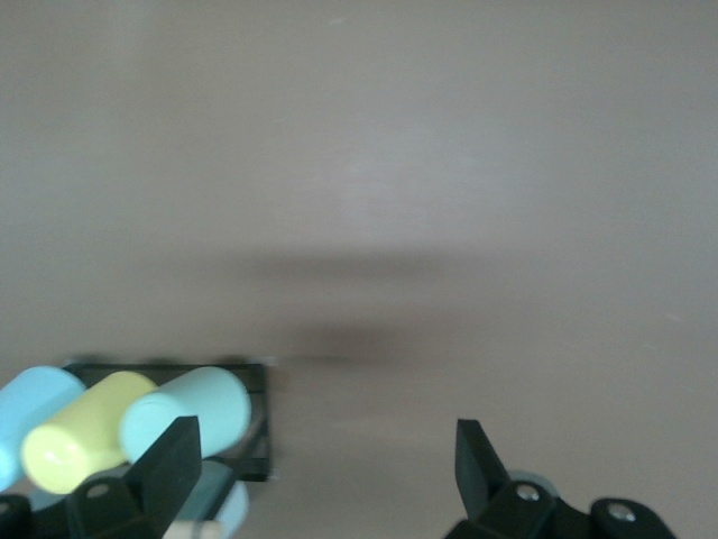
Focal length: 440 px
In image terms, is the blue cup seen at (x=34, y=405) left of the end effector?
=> Yes.
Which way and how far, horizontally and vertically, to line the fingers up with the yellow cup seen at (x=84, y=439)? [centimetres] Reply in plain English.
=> Aiming the tool tip at the yellow cup seen at (x=84, y=439) without moving forward requires 19.5 cm to the left and 8.4 cm down.
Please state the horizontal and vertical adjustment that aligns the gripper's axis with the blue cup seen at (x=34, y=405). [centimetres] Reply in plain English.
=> The alignment correction needed for the blue cup seen at (x=34, y=405) in the tool frame is 25.5 cm to the left and 7.1 cm down.
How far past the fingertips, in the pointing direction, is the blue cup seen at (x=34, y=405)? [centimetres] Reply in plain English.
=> The along-axis distance from the fingertips to the blue cup seen at (x=34, y=405) works out to 18.2 cm.
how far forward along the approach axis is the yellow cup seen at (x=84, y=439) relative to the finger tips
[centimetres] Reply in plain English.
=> The approach depth from the fingertips to the yellow cup seen at (x=84, y=439) is about 15.1 cm.
